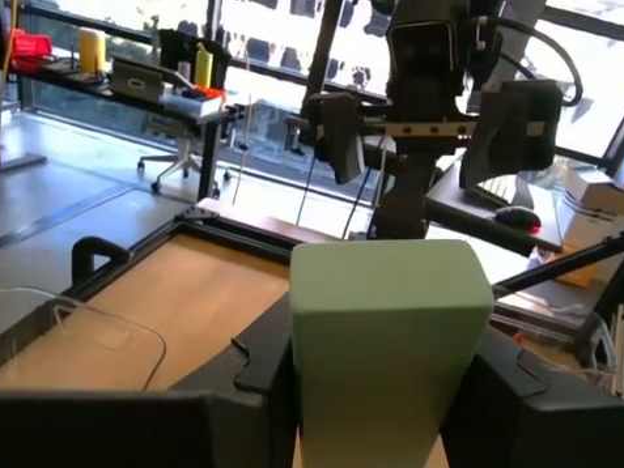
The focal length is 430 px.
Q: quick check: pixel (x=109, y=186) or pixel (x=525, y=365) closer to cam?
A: When pixel (x=109, y=186) and pixel (x=525, y=365) are compared by distance to the camera, the closer is pixel (x=525, y=365).
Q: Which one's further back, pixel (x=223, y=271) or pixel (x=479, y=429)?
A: Comparing how far pixel (x=223, y=271) and pixel (x=479, y=429) are from the camera, the farther is pixel (x=223, y=271).
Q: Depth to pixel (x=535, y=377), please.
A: In this image, the depth of pixel (x=535, y=377) is roughly 2.4 in.
